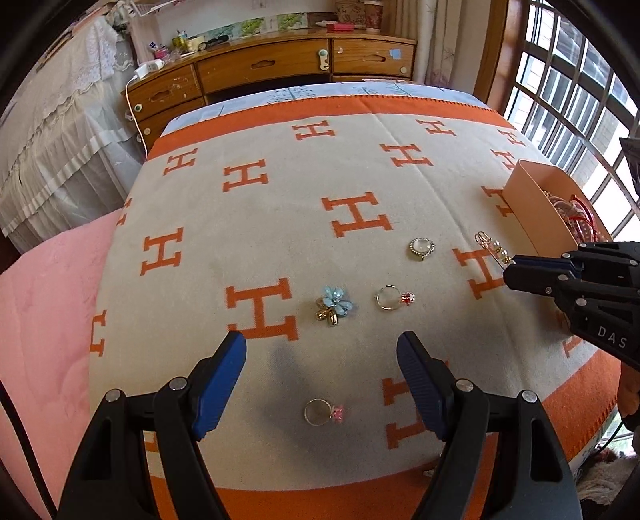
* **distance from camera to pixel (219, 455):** 11.1 cm.
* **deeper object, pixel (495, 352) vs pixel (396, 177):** Pixel (396, 177).
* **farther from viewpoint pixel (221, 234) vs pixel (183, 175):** Pixel (183, 175).
